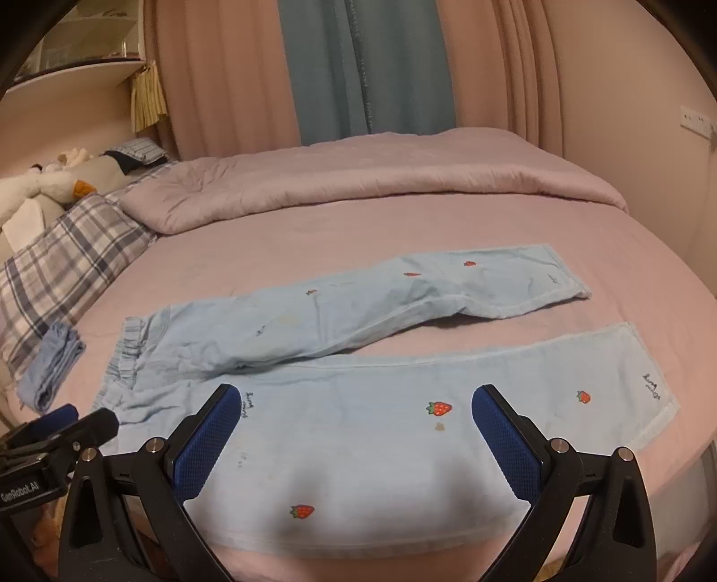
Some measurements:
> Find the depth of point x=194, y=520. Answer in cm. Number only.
14.9
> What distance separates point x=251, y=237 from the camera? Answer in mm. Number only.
573
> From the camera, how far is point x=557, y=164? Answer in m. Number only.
0.613
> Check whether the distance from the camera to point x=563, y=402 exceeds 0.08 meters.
Yes.
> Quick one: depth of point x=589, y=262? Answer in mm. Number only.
341
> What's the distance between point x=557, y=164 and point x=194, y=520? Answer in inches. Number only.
43.2
